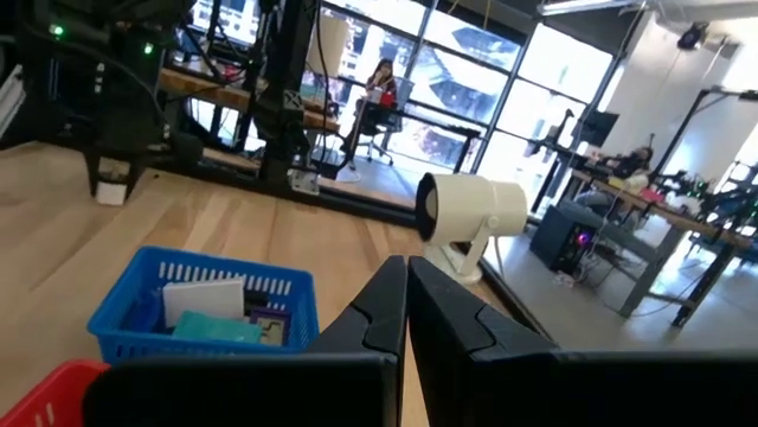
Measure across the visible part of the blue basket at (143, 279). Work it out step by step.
Actual size ≈ 16.2 cm
Edge pixels: (98, 307), (313, 294)
Size in the image = √((313 - 98)² + (307 - 294)²) = 215 px
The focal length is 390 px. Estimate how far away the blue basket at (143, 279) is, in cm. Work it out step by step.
Distance = focal length × actual size / size in the image = 390 × 16.2 / 215 = 29.4 cm
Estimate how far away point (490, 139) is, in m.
4.252
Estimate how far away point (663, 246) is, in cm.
274.4
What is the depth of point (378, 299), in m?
0.077
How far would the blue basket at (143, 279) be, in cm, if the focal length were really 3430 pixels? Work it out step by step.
Distance = focal length × actual size / size in the image = 3430 × 16.2 / 215 = 258.4 cm
